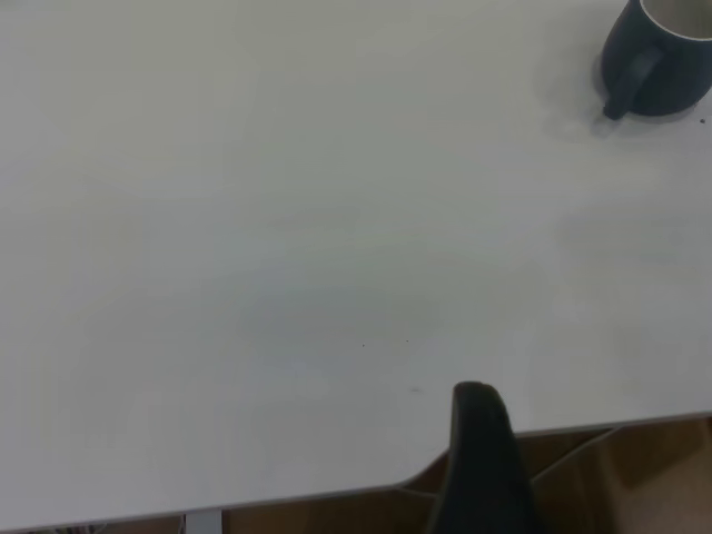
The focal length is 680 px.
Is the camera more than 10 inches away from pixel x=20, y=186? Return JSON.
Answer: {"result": true}
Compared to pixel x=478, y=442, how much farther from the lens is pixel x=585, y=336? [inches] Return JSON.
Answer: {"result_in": 14.6}
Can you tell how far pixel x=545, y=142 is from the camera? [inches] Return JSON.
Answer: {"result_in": 21.5}
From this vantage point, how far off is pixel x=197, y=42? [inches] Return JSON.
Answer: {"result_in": 23.0}
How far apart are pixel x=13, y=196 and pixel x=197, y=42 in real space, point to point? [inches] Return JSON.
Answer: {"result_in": 7.7}
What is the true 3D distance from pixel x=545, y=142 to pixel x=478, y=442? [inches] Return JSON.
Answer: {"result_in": 18.6}
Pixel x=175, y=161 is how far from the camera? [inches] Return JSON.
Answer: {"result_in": 21.1}
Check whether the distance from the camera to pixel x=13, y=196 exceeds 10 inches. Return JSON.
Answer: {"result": true}
